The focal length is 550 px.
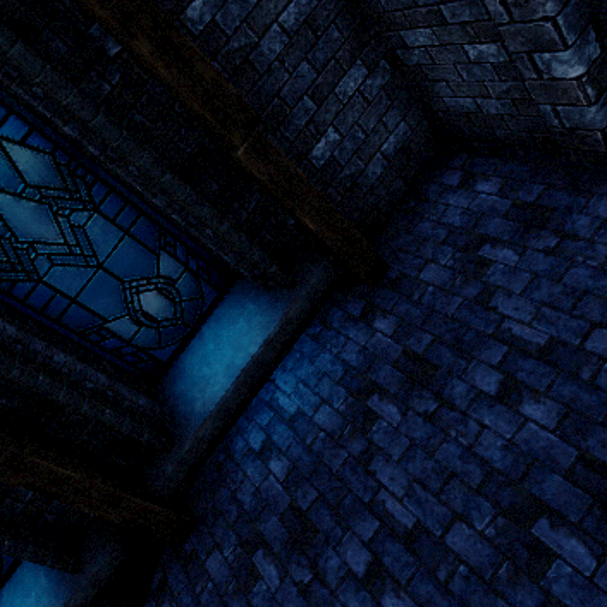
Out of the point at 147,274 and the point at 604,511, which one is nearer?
the point at 604,511

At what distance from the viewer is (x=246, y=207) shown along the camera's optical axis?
15.0 ft

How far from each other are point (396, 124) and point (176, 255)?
2.35 m

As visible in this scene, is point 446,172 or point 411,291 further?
point 446,172

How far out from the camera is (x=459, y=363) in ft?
13.5

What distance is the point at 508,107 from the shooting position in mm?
4457

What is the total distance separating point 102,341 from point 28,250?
101 centimetres

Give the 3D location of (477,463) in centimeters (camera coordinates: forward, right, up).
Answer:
(366, 110, -102)

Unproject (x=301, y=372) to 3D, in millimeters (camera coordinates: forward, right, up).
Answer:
(5079, -33, -623)

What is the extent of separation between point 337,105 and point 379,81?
1.54 feet

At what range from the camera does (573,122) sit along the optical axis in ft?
13.2

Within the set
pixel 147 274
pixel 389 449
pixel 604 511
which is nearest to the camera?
pixel 604 511

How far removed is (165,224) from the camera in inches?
183

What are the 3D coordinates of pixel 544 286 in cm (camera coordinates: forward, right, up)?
(403, 169, 13)

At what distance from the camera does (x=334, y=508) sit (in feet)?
13.5

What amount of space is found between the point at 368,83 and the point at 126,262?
261 cm

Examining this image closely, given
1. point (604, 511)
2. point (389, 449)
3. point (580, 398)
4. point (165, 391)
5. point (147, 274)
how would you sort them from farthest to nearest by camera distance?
point (165, 391) → point (147, 274) → point (389, 449) → point (580, 398) → point (604, 511)

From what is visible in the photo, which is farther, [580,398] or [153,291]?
[153,291]

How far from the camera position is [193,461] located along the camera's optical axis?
4.68 metres

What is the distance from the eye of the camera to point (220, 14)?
3.92 meters

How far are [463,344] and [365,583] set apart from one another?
1782 millimetres

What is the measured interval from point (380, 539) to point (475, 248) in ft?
7.72

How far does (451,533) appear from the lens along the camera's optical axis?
11.6 ft
